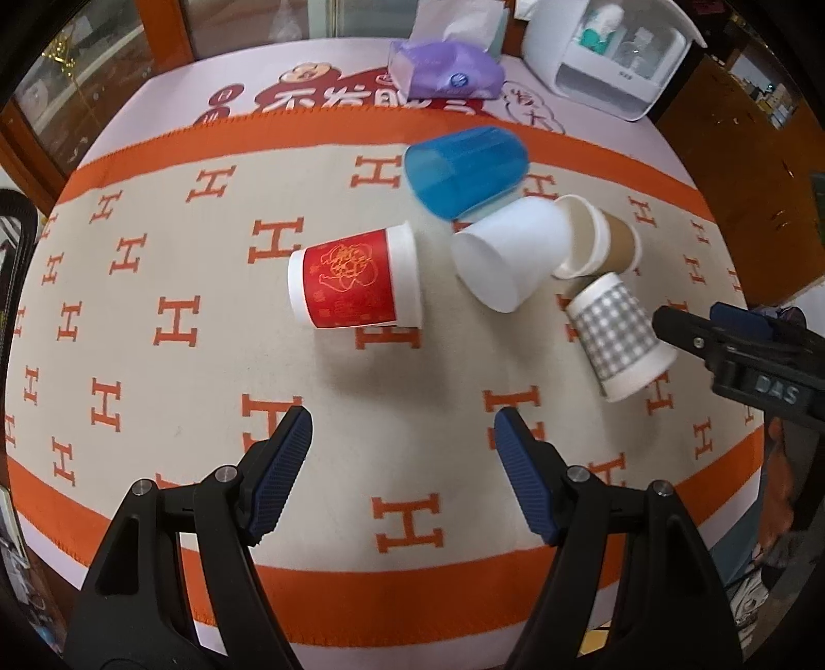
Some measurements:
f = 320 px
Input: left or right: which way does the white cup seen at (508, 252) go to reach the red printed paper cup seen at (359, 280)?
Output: Left.
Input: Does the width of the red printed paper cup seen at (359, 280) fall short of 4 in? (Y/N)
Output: Y.
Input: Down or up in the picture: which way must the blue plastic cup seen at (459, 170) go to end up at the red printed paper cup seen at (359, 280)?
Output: Down.
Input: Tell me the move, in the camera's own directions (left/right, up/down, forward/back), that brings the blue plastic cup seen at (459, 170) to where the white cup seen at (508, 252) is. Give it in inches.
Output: Right: 1.1 in, down: 2.8 in, back: 0.8 in.
